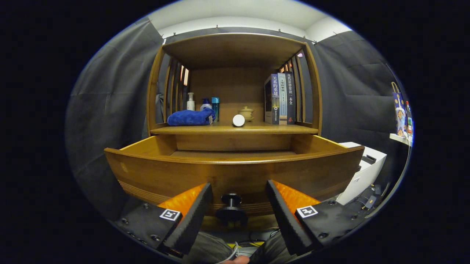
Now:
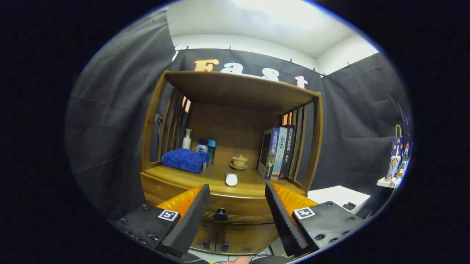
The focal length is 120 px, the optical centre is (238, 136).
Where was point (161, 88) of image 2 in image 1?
[160, 58]
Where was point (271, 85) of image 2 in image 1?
[262, 39]
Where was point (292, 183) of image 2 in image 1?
[302, 125]
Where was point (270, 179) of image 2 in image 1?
[279, 123]
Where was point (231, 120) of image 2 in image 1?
[229, 79]
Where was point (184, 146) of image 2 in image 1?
[188, 109]
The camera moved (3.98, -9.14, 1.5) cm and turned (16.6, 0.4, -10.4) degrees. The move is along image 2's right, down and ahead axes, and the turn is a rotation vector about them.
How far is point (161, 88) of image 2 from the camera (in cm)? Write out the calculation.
In image 1: (160, 58)
Lens distortion: too large to triangulate
Depth ≈ 34.7 cm
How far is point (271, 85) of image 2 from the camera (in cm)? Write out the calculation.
In image 1: (262, 39)
Lens distortion: too large to triangulate
Depth ≈ 36.8 cm
